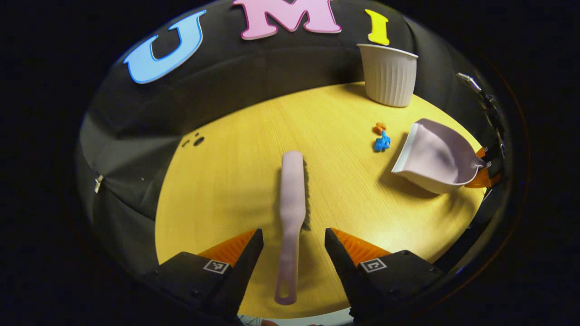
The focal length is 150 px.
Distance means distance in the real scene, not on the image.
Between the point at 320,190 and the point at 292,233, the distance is 104 mm.
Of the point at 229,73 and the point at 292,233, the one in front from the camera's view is the point at 292,233.
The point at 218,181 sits 301 mm from the camera.
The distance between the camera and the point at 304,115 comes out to 397 mm.
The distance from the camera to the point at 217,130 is 454 mm.
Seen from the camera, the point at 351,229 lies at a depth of 182 mm.
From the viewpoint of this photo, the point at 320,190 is 239 mm away.
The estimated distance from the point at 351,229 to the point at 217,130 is 509 mm.
